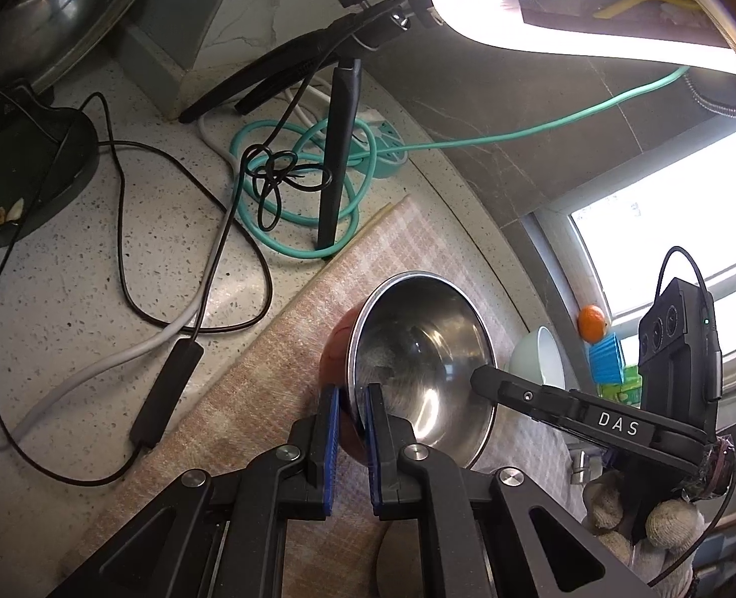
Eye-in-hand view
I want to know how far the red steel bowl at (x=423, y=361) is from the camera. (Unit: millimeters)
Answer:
186 millimeters
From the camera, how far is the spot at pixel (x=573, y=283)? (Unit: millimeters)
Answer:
549 millimeters
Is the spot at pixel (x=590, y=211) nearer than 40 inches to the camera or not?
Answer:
yes
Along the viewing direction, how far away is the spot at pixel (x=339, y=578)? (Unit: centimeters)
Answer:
14.6 centimeters
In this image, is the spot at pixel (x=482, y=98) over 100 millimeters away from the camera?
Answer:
yes
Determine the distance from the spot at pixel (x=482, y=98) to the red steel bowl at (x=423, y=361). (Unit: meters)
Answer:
0.380 meters
